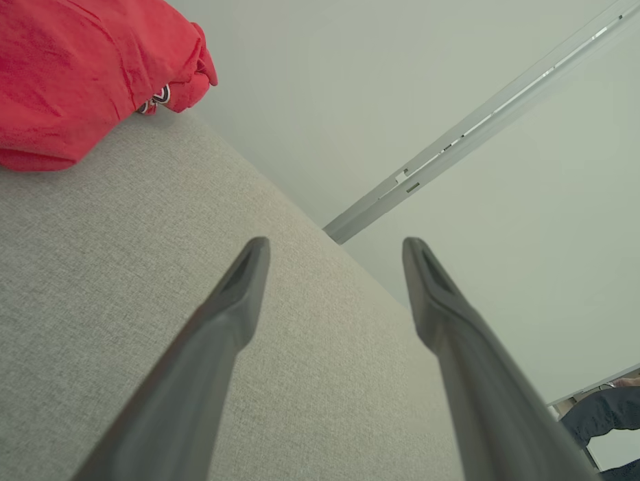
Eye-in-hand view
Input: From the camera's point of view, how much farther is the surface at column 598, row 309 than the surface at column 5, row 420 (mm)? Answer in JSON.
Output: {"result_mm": 862}
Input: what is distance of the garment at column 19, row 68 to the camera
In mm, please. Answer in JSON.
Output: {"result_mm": 170}
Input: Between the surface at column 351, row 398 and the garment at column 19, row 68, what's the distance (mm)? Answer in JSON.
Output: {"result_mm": 349}
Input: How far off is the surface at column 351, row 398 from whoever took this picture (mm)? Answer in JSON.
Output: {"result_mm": 327}
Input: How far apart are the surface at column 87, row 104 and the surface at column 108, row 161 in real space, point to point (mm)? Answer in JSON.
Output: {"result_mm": 75}
